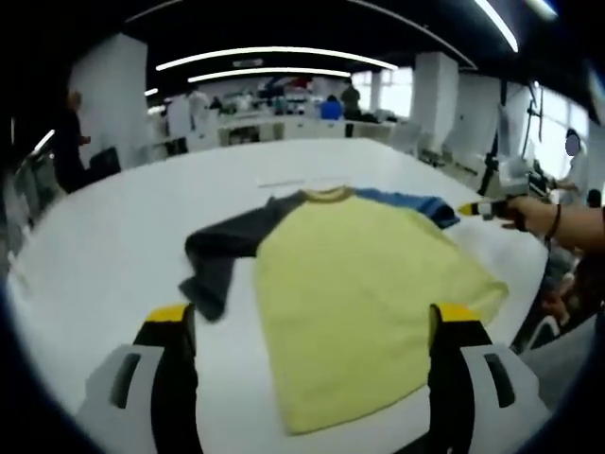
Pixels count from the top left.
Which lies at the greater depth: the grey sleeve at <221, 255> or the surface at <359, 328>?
The grey sleeve at <221, 255>
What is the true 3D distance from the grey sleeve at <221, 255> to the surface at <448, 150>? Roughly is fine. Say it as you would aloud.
Three thousand nine hundred twenty-three millimetres
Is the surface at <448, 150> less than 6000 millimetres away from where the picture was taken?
Yes
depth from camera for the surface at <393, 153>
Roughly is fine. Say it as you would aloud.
Nine hundred four millimetres
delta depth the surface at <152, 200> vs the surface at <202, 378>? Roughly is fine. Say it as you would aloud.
Three hundred twenty-seven millimetres
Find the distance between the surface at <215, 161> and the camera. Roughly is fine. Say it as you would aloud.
Seven hundred forty-eight millimetres
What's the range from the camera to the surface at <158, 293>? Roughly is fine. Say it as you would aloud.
Two hundred seventeen millimetres
